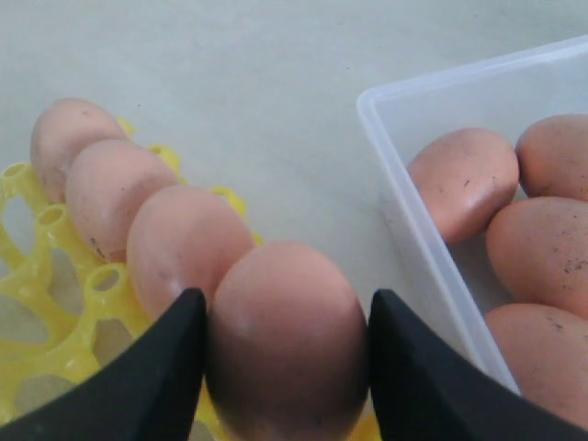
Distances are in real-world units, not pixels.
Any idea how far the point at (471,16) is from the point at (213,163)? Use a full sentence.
The point at (471,16) and the point at (213,163) sit about 9.0 in from each other.
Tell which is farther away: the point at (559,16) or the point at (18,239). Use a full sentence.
Comparing the point at (559,16) with the point at (18,239), the object at greater depth is the point at (559,16).
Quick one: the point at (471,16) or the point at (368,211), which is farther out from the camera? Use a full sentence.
Between the point at (368,211) and the point at (471,16), the object deeper in the scene is the point at (471,16).
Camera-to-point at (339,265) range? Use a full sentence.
The camera is separated from the point at (339,265) by 8.2 in.
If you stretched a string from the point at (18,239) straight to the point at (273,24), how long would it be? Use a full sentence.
A string stretched from the point at (18,239) to the point at (273,24) would measure 10.0 in.
